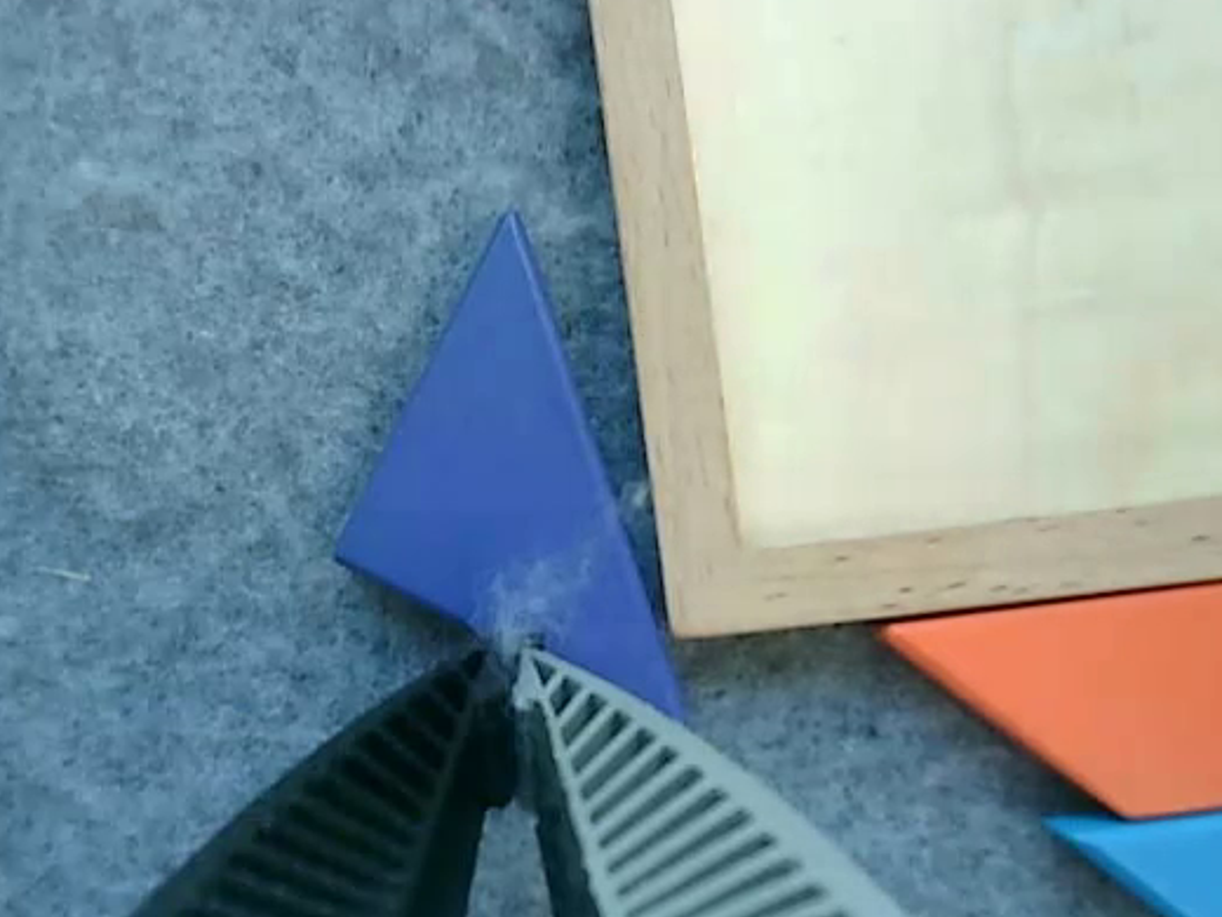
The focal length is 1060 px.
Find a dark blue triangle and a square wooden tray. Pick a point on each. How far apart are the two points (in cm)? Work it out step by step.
Dark blue triangle: pixel (494, 476), depth ≈ 12.2 cm
Square wooden tray: pixel (642, 299), depth ≈ 12.6 cm
Difference across the image ≈ 2.7 cm
Depth difference = 12.6 − 12.2 = 0.4 cm
Total distance = √(difference across the image² + depth difference²) = √(2.7² + 0.4²) = 2.7 cm
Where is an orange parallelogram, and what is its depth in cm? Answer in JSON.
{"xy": [1136, 687], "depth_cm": 11.3}
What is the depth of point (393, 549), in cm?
12.2
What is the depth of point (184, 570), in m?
0.132
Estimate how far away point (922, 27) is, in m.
0.128
